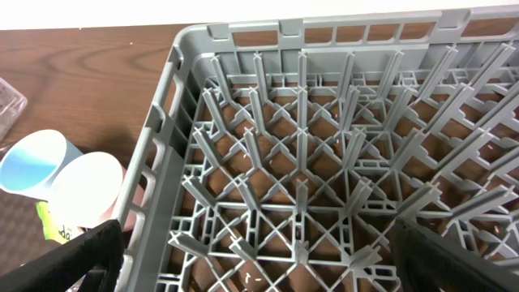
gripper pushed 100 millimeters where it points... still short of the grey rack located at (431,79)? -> yes
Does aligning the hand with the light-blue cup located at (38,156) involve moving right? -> no
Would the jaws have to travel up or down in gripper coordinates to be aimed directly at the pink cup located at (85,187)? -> down
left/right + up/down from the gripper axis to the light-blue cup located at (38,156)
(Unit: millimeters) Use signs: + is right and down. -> [-264, 73]
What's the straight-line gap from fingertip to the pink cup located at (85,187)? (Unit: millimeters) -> 240
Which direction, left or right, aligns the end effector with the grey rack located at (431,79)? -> right
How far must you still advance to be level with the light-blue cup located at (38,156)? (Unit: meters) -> 0.206
